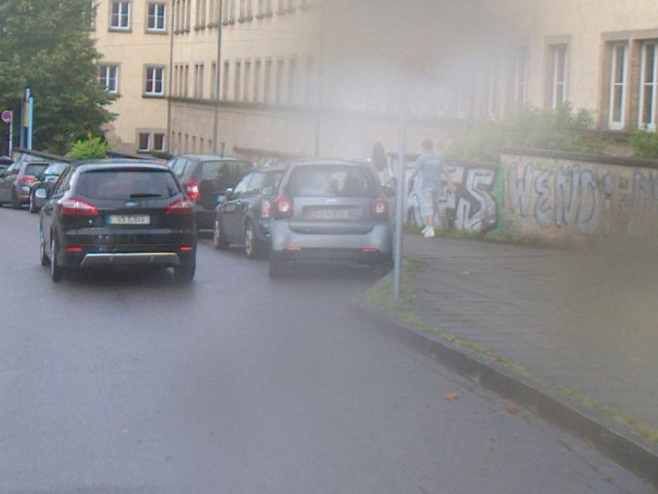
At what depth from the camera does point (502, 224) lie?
86.7 ft

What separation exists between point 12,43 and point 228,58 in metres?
13.7

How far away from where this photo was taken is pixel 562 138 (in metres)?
27.5

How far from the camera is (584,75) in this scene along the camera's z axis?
33277mm

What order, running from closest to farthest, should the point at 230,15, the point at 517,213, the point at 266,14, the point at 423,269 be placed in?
1. the point at 423,269
2. the point at 517,213
3. the point at 266,14
4. the point at 230,15

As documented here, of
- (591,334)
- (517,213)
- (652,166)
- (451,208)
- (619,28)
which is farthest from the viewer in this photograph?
(619,28)

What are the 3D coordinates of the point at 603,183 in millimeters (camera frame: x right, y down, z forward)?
(4367, -979, 23728)

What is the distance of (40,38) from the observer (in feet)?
217

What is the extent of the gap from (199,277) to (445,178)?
33.6 feet

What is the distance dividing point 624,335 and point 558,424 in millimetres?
2868

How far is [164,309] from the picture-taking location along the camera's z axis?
1456cm

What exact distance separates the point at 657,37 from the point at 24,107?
40503 mm

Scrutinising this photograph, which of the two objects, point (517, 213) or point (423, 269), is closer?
point (423, 269)

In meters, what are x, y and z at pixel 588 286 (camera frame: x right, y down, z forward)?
(2.83, 0.41, 16.35)

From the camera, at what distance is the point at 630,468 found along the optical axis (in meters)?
7.36

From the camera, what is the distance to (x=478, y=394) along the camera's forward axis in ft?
31.6

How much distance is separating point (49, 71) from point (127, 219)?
48.4m

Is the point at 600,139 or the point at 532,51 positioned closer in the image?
the point at 600,139

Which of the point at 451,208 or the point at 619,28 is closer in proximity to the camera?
the point at 451,208

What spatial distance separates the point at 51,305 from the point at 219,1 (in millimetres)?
64469

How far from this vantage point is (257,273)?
19.3 m

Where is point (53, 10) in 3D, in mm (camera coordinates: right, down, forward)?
(-12392, -10128, 65428)

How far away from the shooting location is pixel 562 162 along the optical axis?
24.7 metres
